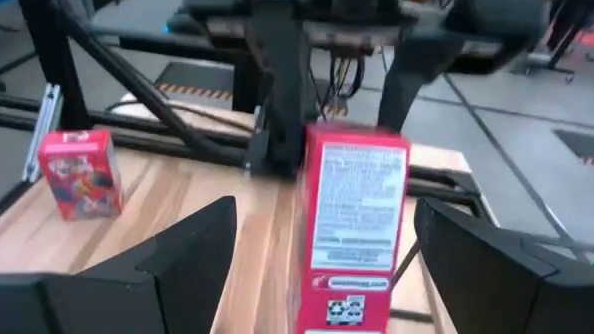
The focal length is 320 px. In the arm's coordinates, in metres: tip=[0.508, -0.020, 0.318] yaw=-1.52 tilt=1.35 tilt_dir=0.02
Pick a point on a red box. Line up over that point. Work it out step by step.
Red box: at (77, 159)
Spot straight below the gripper: (298, 311)
Error right in the image ~ -0.251 m
Error up in the image ~ 0.240 m
Image right, in the arm's axes = (cos(yaw), sin(yaw)) = (cos(-1.52), sin(-1.52)) = (0.051, -0.999)
Image up, in the arm's axes = (-sin(yaw), cos(yaw)) = (0.999, 0.051)
Move = error right * image right + error up * image up = -0.251 * (0.051, -0.999) + 0.240 * (0.999, 0.051) = (0.227, 0.263) m
Target = tip + move = (0.508, -0.020) + (0.227, 0.263) = (0.735, 0.243) m
Distance to move = sqrt(0.227**2 + 0.263**2) = 0.347 m
Lined up already (within 0.02 m)? 0.347 >= 0.02, so no
